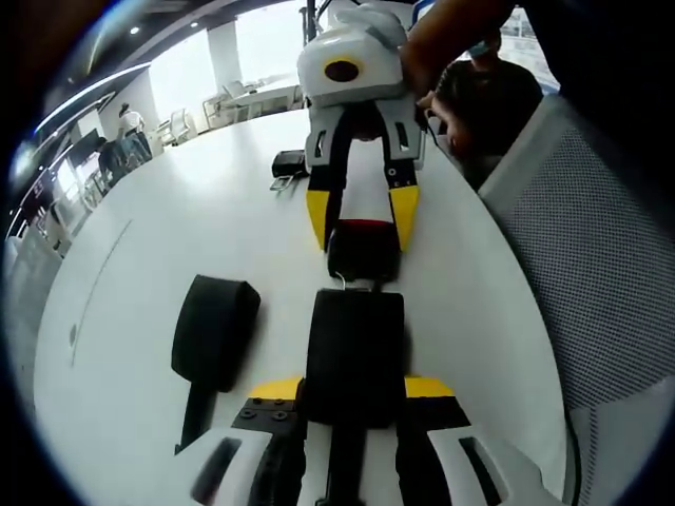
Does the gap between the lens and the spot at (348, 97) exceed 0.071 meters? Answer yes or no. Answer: Yes
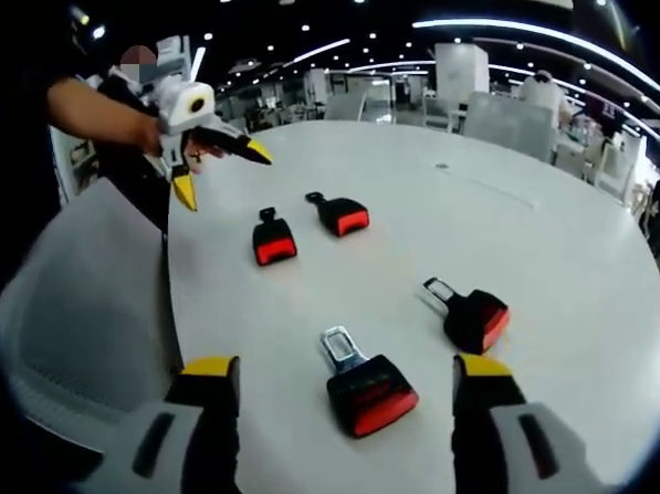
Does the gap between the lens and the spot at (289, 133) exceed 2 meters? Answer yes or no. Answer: No
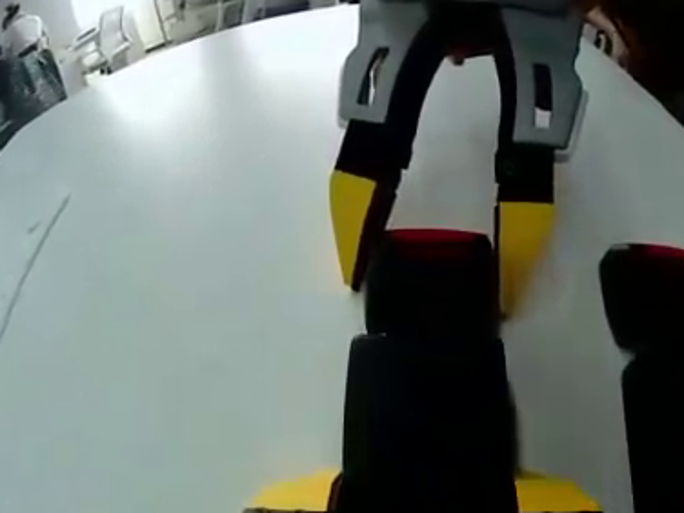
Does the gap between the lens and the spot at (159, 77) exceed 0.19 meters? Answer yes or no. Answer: Yes
